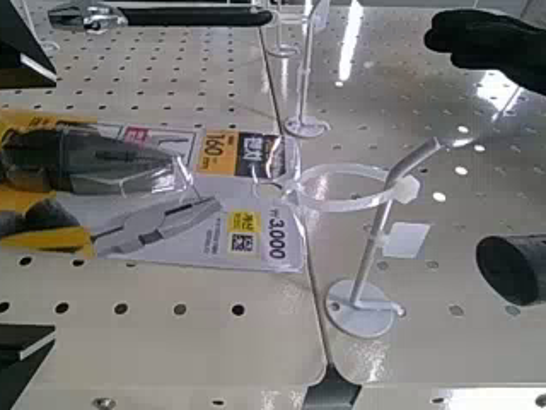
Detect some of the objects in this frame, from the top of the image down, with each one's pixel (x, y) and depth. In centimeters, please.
- white metal display hook: [280, 50]; 43.8 cm
- white cable tie: [405, 190]; 12.2 cm
- white metal display hook: [359, 308]; 18.3 cm

